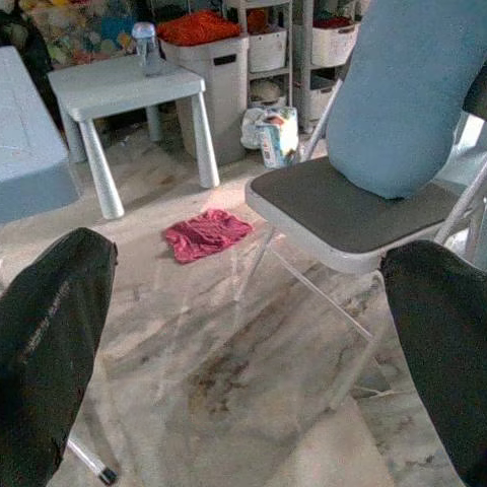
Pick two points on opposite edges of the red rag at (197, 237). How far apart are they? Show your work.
Physical size ≈ 27.4 cm
Endpoints: (170, 249), (240, 220)
Size in the image = √((240 − 170)² + (249 − 220)²) = 76 px
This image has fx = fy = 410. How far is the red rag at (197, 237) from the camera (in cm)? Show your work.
Depth = focal length × physical size ÷ size in the image = 410 × 27.4 ÷ 76 = 147.8 cm
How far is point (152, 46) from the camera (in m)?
1.524
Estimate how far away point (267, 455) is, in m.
0.836
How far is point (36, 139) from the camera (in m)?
0.426
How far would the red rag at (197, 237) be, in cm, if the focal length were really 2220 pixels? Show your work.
Depth = focal length × physical size ÷ size in the image = 2220 × 27.4 ÷ 76 = 800.4 cm
